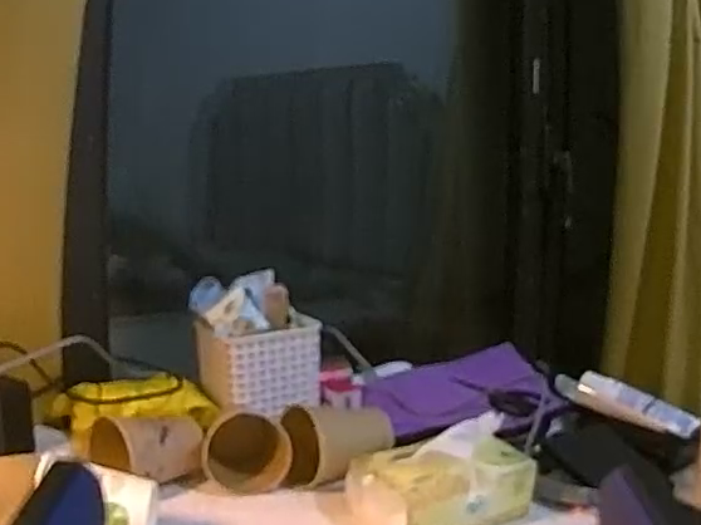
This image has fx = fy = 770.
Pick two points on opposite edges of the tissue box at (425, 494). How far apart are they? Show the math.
Actual size: about 14.6 cm
Endpoints: (349, 513), (535, 467)
Apparent size = sqrt((535 - 349)^2 + (513 - 467)^2) = 192 px
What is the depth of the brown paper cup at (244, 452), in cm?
67.2
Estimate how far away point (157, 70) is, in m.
0.785
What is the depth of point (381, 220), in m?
1.132
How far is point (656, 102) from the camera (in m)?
1.154
